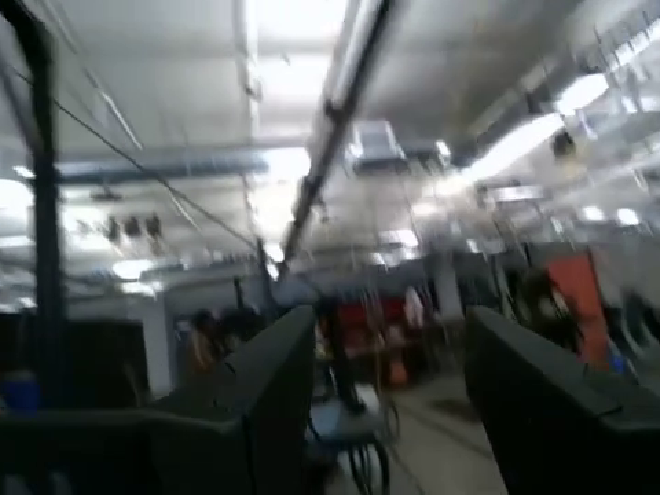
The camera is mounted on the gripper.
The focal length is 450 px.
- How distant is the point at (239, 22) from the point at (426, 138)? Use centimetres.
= 180.0
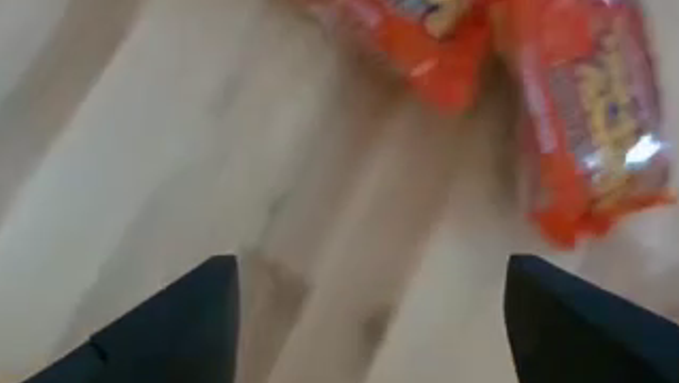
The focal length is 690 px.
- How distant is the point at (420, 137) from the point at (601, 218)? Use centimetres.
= 9.9
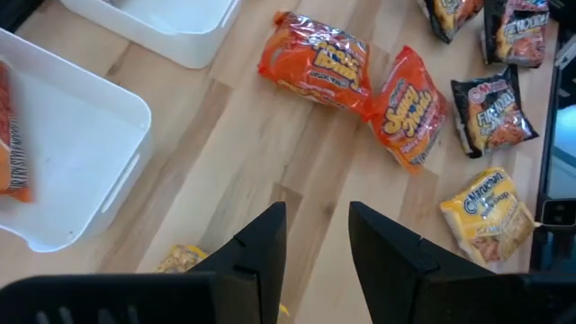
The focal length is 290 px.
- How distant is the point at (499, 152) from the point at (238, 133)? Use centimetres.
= 42.0
